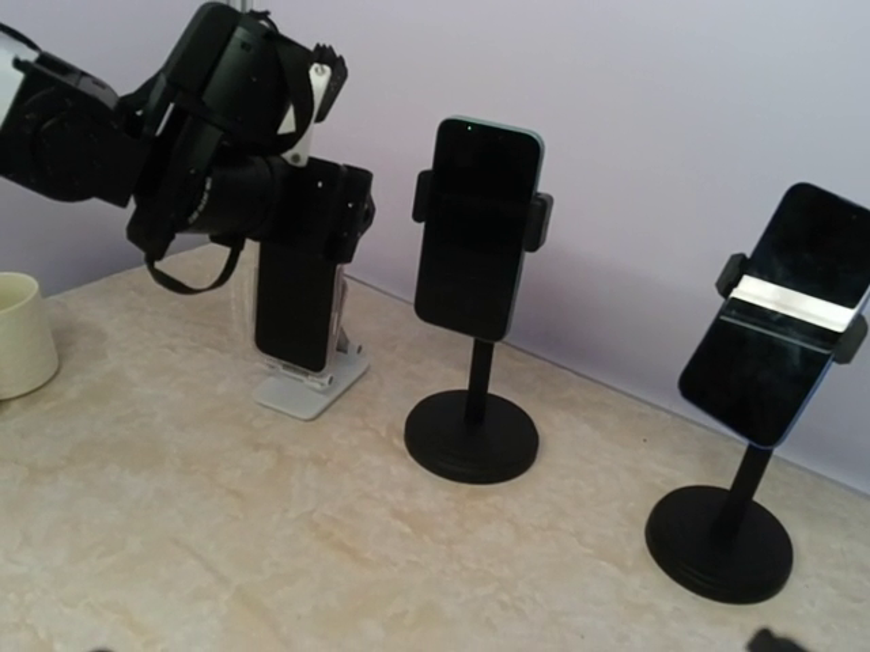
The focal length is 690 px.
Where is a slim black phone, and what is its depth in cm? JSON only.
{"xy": [487, 163], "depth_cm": 43.0}
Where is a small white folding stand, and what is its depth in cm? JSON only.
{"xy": [297, 393], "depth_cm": 61.6}
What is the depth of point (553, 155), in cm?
66.3
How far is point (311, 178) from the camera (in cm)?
45.1
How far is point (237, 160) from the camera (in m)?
0.380
